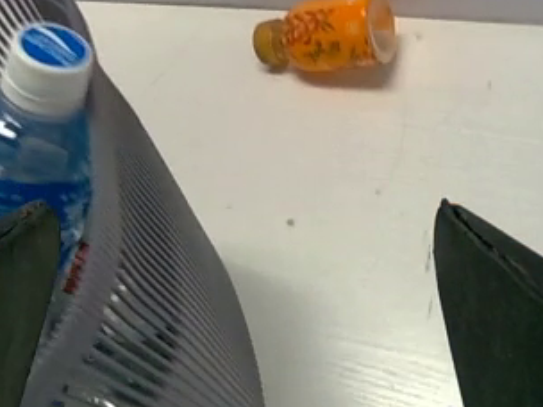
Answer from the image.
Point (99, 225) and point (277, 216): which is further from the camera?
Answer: Point (277, 216).
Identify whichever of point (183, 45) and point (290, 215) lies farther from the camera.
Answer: Looks like point (183, 45).
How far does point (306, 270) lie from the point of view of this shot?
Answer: Roughly 54.0 cm.
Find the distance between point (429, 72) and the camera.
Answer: It's roughly 59.2 cm from the lens.
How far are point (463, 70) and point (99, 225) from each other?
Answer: Around 42.3 cm.
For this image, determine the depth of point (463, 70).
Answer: I'd estimate 58.4 cm.
